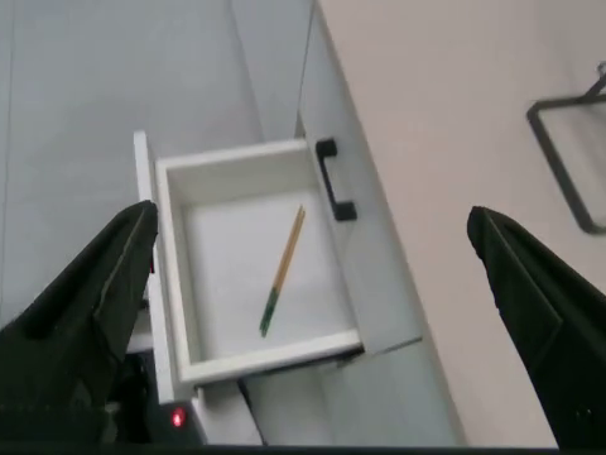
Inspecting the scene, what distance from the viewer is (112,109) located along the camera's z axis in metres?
1.225

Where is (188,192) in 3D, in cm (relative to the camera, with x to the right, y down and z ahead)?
(-19.3, -5.9, 68.6)

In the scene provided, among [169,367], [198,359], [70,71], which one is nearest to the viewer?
[169,367]

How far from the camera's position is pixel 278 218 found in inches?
29.15

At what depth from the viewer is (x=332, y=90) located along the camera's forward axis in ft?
1.294

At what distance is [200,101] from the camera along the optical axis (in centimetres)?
124.3

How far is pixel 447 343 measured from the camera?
0.915 ft

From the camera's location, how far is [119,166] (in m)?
1.157

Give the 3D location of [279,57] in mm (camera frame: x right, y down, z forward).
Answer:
(-37, -264, 635)

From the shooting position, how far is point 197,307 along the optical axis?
679mm

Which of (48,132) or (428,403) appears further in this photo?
(48,132)

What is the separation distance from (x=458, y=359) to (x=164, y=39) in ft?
4.562

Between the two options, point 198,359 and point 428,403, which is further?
point 198,359

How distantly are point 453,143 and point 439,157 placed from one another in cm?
2.1

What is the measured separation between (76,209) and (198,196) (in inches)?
23.62

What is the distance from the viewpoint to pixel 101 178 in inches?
44.91

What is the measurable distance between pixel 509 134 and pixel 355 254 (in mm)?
179

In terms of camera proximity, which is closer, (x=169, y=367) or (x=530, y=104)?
(x=530, y=104)

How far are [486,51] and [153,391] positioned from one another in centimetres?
76.8

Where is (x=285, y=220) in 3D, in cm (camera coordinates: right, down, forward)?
(-3.2, -1.3, 74.0)

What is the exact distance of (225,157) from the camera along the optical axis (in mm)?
640

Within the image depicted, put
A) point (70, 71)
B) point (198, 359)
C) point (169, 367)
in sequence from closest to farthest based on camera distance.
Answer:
point (169, 367) → point (198, 359) → point (70, 71)

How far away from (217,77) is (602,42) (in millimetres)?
1066
